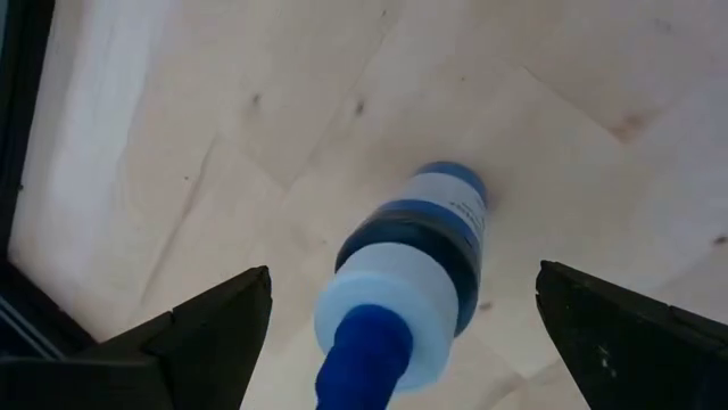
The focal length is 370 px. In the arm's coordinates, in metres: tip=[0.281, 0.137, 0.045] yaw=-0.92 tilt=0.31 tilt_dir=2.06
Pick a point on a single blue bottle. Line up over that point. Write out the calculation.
Single blue bottle: at (411, 279)
Where the gripper would land: (401, 273)
Gap right in the image ≈ 0.007 m
Gap up in the image ≈ 0.013 m
Image right, in the arm's axes = (cos(yaw), sin(yaw)) = (cos(-0.92), sin(-0.92)) = (0.606, -0.796)
Image up, in the arm's axes = (-sin(yaw), cos(yaw)) = (0.796, 0.606)
Move = gap right × image right + gap up × image up = 0.007 × (0.606, -0.796) + 0.013 × (0.796, 0.606) = (0.015, 0.002) m
Target = tip + move = (0.281, 0.137) + (0.015, 0.002) = (0.296, 0.139) m
Distance to move = √(0.015² + 0.002²) = 0.015 m
Lined up to begin with (within 0.02 m)? 0.015 < 0.02, so yes
